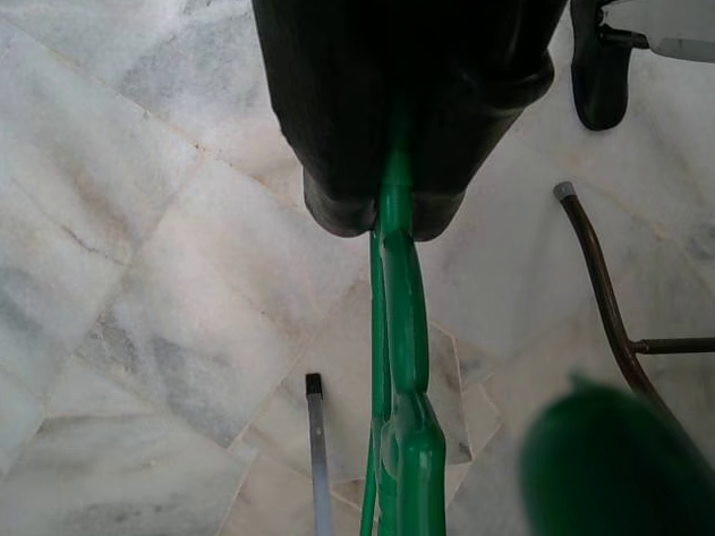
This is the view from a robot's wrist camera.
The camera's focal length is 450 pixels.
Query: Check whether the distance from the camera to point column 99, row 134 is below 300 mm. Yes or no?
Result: no
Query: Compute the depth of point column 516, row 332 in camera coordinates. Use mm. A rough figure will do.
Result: 649 mm
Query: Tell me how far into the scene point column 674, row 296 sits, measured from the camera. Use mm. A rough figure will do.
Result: 652 mm
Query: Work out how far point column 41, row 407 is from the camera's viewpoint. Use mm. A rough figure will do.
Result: 638 mm
